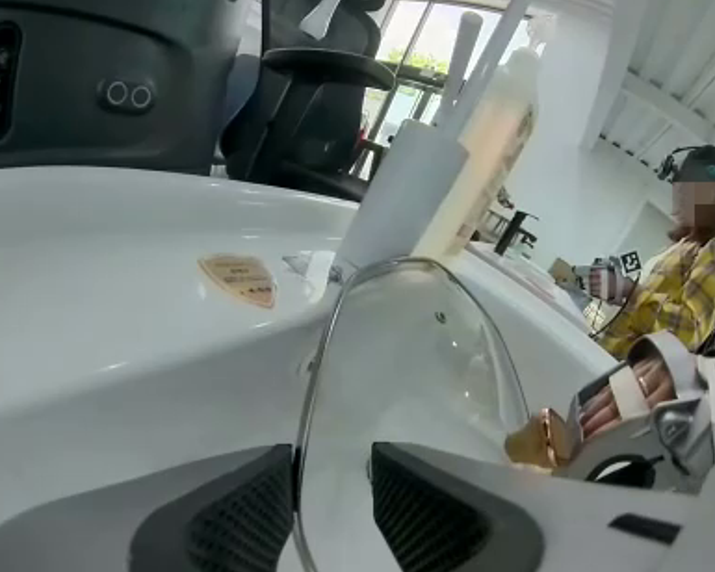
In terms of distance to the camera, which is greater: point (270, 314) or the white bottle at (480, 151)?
The white bottle at (480, 151).
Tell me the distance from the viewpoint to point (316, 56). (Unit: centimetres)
The depth is 35.1cm.
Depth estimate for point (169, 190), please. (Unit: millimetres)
Estimated at 132mm.
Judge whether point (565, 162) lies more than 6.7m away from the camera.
No.
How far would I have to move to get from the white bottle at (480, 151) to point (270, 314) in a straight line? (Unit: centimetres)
It comes to 25.2cm.
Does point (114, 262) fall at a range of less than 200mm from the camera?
Yes.
